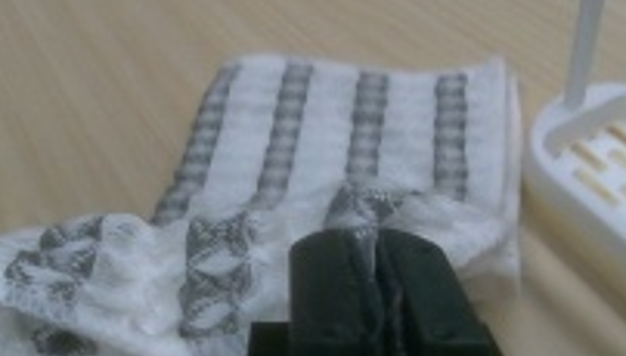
The extra depth of pixel column 540, row 221 over pixel column 134, row 255 is 153 mm.
The extra depth of pixel column 156, row 122 over pixel column 522, row 205 is 60 mm.
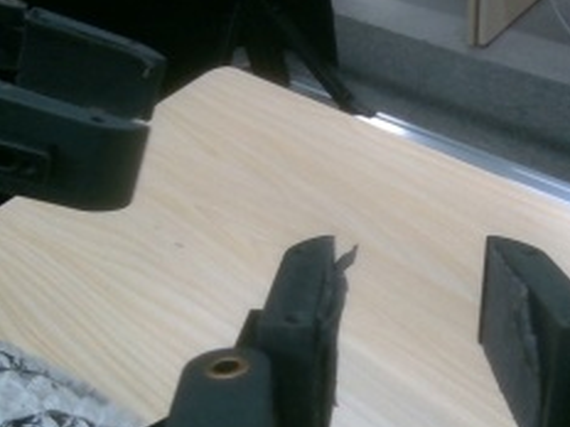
The extra depth of pixel column 379, row 109 over pixel column 445, row 349 is 1196 mm.
